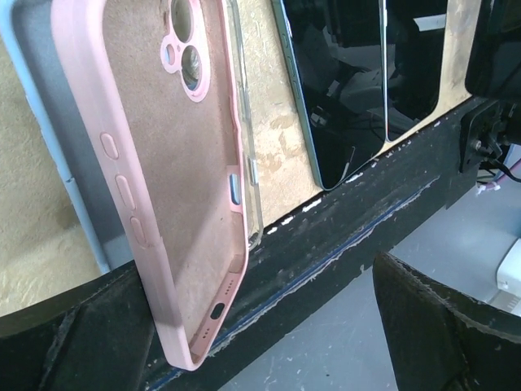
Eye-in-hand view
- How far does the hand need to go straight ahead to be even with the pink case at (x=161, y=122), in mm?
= 10
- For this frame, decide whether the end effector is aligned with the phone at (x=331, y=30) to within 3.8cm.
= No
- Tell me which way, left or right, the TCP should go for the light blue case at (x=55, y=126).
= left
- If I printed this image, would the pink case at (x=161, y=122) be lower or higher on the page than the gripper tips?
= Higher
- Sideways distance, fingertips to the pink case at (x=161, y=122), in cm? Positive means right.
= -3.1
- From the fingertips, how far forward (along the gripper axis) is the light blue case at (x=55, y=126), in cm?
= 2.1
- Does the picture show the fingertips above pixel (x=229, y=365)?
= Yes
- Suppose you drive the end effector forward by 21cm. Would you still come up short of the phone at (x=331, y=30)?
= No
